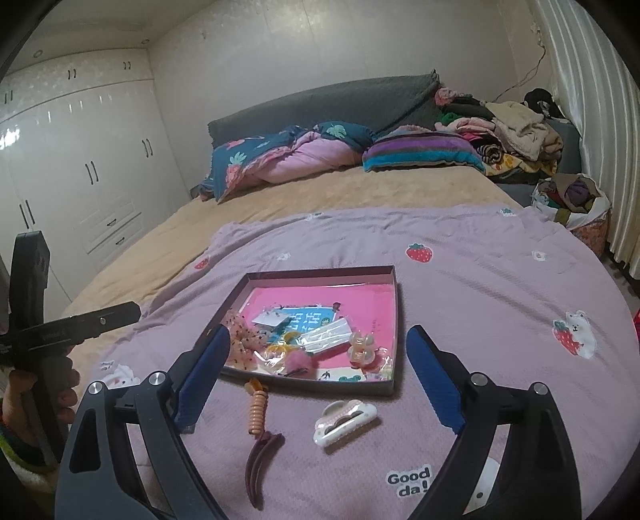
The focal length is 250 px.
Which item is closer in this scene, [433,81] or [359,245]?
[359,245]

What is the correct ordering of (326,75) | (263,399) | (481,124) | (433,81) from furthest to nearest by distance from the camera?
(326,75)
(433,81)
(481,124)
(263,399)

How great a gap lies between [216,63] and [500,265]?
2.891 m

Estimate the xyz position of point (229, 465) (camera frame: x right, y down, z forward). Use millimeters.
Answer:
(-107, 246, 207)

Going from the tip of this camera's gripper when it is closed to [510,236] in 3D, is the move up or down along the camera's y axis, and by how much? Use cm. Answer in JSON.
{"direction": "up", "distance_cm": 10.0}

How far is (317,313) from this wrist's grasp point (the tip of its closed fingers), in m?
0.285

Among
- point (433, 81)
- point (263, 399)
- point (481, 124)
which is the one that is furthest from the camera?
point (433, 81)

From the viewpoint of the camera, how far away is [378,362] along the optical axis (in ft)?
1.001

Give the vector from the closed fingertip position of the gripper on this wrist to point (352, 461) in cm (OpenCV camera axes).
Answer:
(3.6, 17.8, 7.0)

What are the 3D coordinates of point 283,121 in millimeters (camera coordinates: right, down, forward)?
(-306, -1250, 1902)

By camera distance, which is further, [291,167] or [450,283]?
[291,167]

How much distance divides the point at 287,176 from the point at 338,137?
1.181 feet

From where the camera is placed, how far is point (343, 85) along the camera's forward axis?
5.670 feet

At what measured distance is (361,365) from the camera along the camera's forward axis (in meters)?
0.308

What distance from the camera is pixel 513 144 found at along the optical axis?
1080mm

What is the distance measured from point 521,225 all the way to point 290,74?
2260 mm

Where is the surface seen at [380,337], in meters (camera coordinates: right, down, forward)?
(0.091, 0.109, 0.340)

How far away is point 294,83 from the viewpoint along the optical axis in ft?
6.022

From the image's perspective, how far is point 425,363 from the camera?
93 millimetres

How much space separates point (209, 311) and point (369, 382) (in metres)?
0.369

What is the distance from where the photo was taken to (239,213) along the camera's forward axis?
3.537 feet

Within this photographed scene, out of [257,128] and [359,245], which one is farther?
[257,128]

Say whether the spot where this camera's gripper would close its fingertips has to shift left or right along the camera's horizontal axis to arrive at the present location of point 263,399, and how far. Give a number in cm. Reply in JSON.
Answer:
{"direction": "left", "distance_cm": 7.3}

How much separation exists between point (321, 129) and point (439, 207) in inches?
37.32

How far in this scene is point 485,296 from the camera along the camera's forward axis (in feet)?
1.111

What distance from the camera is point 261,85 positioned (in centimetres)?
187.8

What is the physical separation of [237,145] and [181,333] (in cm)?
128.6
